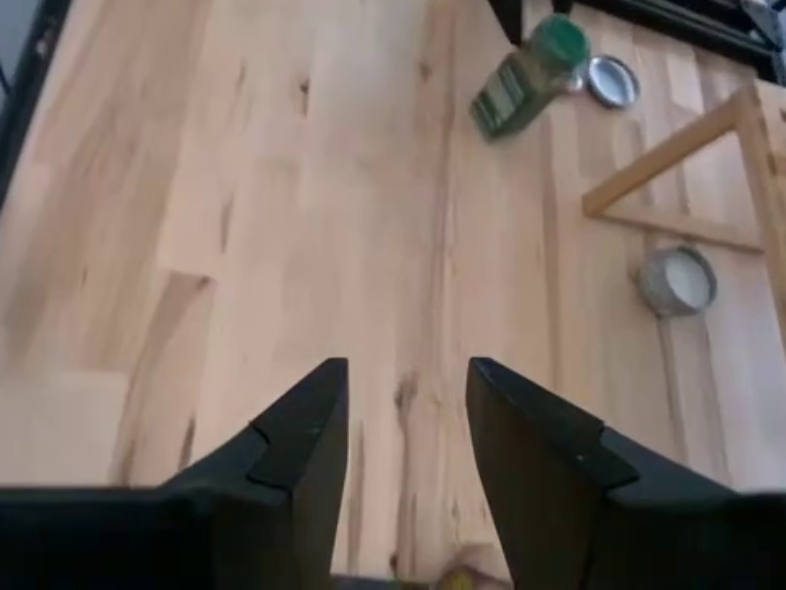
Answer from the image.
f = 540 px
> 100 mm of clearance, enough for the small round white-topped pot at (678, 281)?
Yes
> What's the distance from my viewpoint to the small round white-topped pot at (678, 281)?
~454 mm
